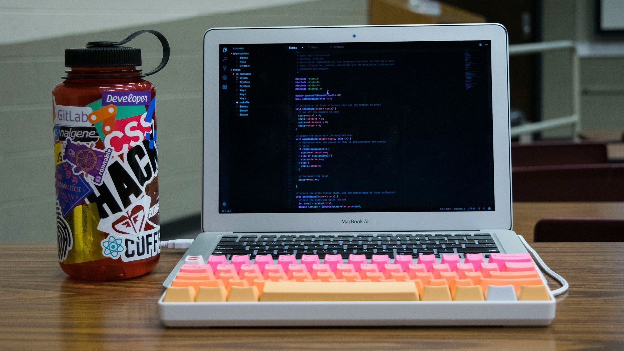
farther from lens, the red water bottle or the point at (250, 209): the point at (250, 209)
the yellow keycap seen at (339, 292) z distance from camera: 71 centimeters
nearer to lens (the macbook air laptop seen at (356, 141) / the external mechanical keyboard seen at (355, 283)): the external mechanical keyboard
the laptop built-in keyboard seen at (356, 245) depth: 85 centimeters
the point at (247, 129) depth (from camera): 91 centimeters
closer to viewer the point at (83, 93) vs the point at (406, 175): the point at (83, 93)
